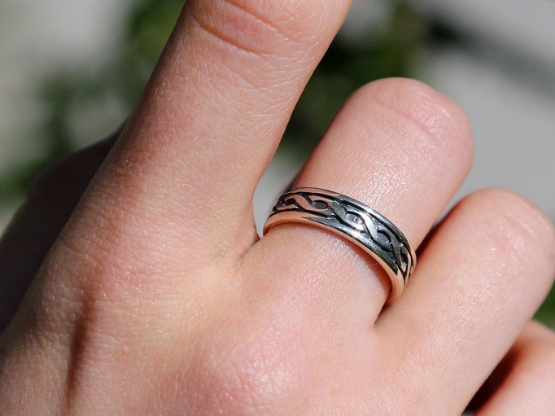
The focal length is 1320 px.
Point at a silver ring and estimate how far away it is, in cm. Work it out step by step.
Pixel: (350, 229)
Endpoints: (284, 193), (414, 264)
Size in the image = sqrt((414 - 284)^2 + (264 - 193)^2) = 148 px
Real size ≈ 2.0 cm
Distance from the camera = focal length * real size / size in the image = 1320 * 2.0 / 148 = 17.8 cm
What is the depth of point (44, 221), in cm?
19.9
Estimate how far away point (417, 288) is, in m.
0.185
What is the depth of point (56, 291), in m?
0.172
